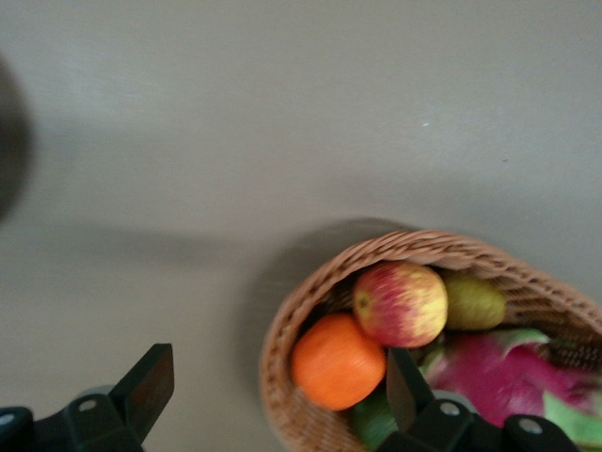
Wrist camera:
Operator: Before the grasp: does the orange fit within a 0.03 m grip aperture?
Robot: No
